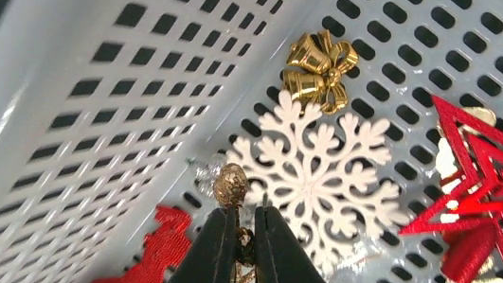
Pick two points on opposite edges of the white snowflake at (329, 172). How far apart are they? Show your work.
Real size ~ 7.3 cm
Endpoints: (265, 113), (386, 226)
Size in the image = sqrt((386 - 265)**2 + (226 - 113)**2) = 166 px
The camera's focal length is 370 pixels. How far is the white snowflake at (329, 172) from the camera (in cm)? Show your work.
Depth = focal length * real size / size in the image = 370 * 7.3 / 166 = 16.3 cm
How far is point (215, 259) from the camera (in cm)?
6.6
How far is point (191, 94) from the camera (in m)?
0.14
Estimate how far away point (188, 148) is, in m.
0.17
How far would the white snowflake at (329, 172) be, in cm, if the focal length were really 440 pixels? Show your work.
Depth = focal length * real size / size in the image = 440 * 7.3 / 166 = 19.3 cm
